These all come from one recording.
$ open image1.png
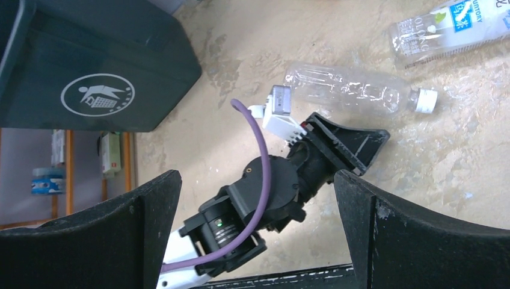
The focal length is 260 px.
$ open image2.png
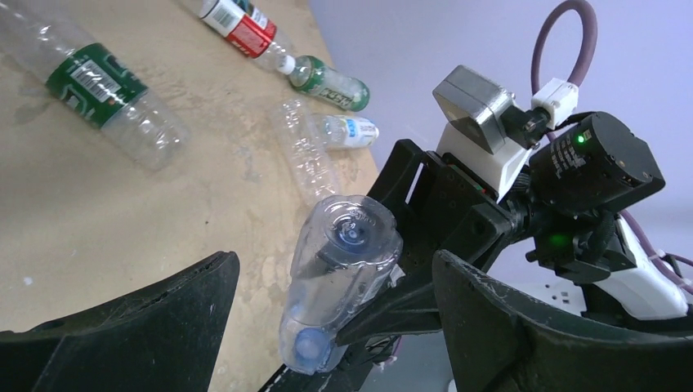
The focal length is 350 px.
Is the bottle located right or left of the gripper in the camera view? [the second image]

left

